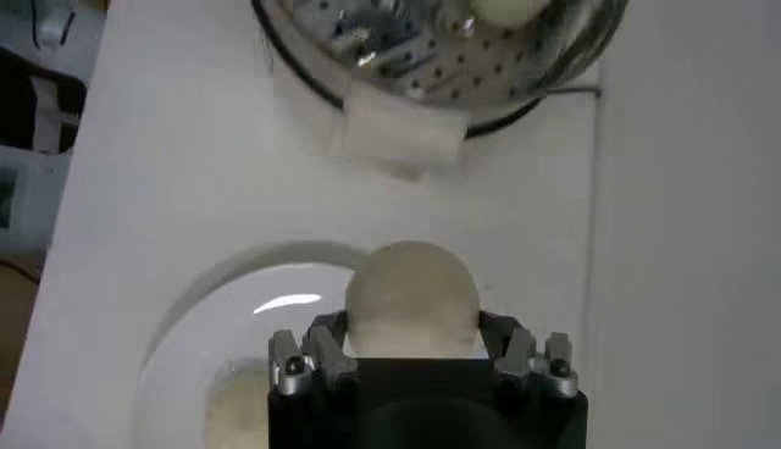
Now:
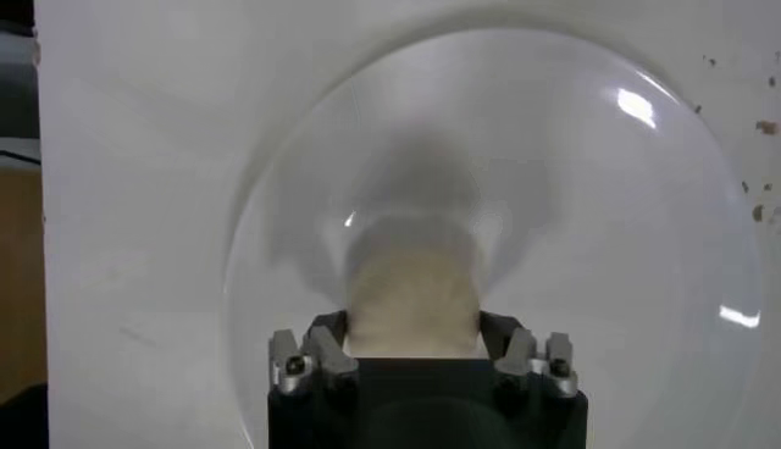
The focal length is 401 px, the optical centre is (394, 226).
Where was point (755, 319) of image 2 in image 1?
hidden
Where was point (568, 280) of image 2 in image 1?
hidden
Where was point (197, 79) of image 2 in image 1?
[143, 266]
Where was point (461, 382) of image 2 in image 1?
on the gripper
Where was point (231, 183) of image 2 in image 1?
[151, 327]
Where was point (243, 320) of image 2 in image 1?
[141, 414]
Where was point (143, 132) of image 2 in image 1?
[103, 293]
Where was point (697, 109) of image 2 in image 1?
hidden
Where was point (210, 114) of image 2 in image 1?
[147, 286]
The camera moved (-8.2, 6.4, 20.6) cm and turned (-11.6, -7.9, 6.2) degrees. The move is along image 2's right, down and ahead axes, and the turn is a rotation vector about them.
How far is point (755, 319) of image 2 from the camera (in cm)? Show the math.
Match in image 1: hidden, so can't triangulate
Depth: about 24.7 cm
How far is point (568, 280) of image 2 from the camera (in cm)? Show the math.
Match in image 1: hidden, so can't triangulate
Depth: about 25.3 cm
